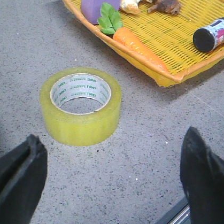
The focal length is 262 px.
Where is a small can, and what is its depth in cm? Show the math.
Location: (214, 34)
Endpoints: (209, 24), (219, 44)
Apparent size = sqrt((219 - 209)^2 + (44 - 24)^2) = 22 px
True size ≈ 4.2 cm
Depth = focal length * true size / apparent size = 262 * 4.2 / 22 = 50.0 cm
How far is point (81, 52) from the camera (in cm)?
49.9
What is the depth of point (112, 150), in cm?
34.9
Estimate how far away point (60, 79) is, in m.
0.372
